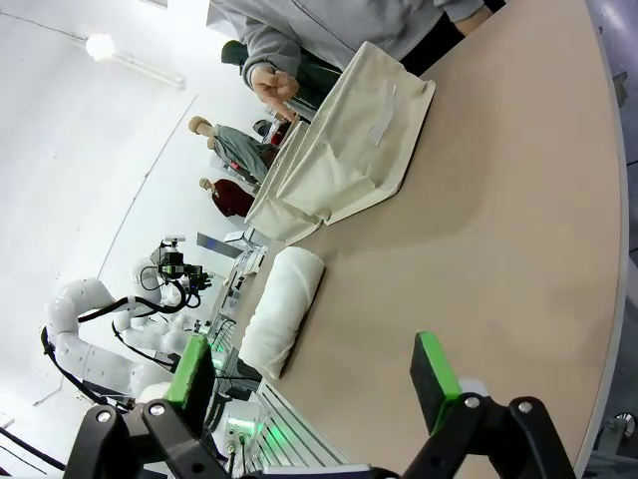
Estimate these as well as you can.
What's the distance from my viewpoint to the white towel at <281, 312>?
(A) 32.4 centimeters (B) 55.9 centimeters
B
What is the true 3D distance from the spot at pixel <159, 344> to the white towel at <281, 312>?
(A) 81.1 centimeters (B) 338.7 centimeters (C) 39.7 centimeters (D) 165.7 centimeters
D
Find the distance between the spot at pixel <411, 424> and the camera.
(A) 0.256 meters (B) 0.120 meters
A
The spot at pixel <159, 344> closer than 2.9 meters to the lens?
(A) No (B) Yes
B
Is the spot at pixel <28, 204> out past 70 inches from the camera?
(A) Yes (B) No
A
